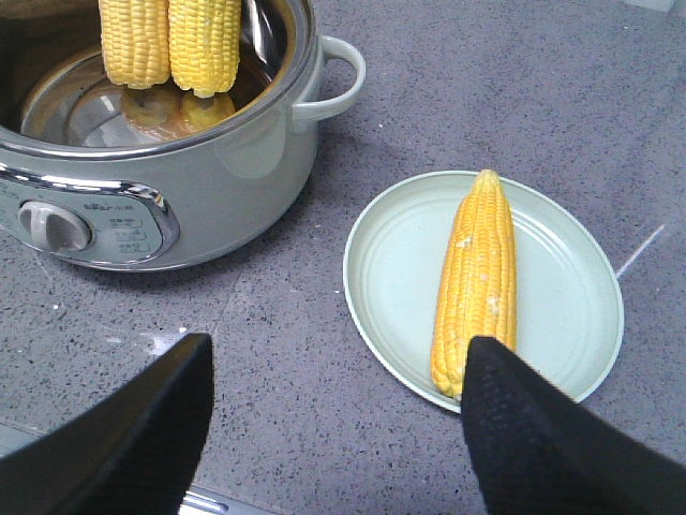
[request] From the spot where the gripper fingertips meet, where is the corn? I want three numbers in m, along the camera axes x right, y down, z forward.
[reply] 0.087, 0.002, 0.224
